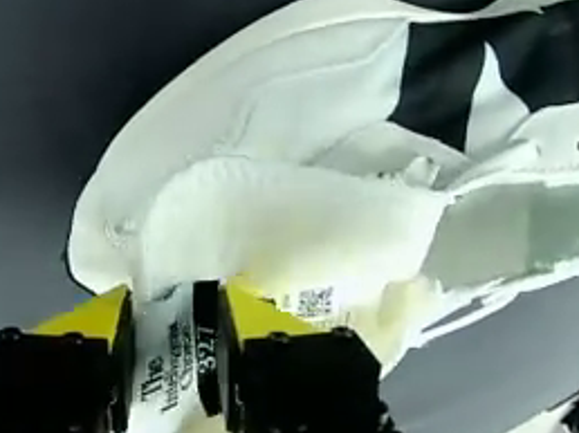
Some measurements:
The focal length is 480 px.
### The labelled tongue at (173,371) or pixel (423,351): which one is nearer the camera? Return JSON.
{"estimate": "labelled tongue at (173,371)"}

### How far away from the viewer does pixel (46,120) sit in centimeters? Return JSON.
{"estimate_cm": 15.8}

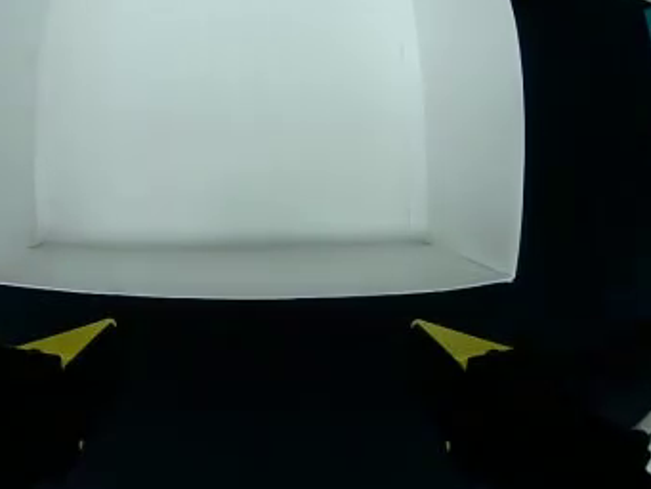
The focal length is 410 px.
### Pixel (178,190) or pixel (377,291): which one is nearer the camera? Return JSON.
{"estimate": "pixel (377,291)"}

### How far away from the viewer does pixel (20,134) sit in centimeters? Return JSON.
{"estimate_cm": 27.0}

